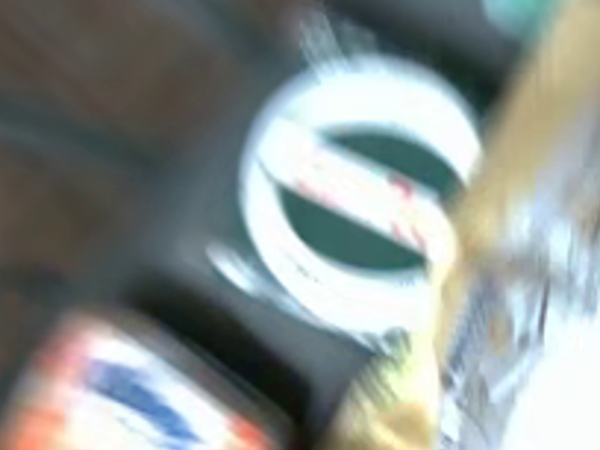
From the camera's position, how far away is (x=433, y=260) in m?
0.215

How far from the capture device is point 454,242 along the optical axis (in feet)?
0.704

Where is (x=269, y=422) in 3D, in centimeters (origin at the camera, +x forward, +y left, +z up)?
(23.2, 0.6, -4.7)

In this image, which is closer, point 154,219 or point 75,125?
point 75,125

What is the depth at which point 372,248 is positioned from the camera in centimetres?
21.8

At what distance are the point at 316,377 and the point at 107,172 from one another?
7.1 centimetres

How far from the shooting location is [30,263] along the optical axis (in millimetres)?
224

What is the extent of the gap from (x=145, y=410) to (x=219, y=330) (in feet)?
0.100

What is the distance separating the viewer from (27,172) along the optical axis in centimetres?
19.6

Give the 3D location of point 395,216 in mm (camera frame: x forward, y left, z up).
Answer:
(217, -22, 2)

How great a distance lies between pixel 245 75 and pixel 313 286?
52 mm

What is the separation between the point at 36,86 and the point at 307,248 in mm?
70

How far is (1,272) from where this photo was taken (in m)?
0.219

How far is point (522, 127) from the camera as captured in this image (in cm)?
20.8

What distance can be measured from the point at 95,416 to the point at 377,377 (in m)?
0.064

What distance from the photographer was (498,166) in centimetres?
21.0

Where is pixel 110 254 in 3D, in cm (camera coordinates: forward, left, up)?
(24.6, 4.4, -0.7)

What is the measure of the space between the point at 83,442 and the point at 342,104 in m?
0.095

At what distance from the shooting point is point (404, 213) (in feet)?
0.710
